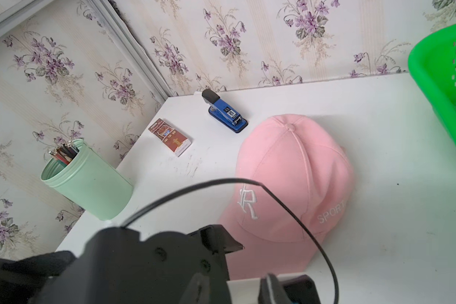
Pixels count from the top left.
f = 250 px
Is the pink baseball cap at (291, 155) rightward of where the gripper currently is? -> yep
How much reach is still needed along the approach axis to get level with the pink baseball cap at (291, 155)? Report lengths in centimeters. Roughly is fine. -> 22 centimeters
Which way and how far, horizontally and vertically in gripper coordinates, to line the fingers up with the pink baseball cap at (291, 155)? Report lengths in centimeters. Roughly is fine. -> right by 8 centimeters / down by 7 centimeters
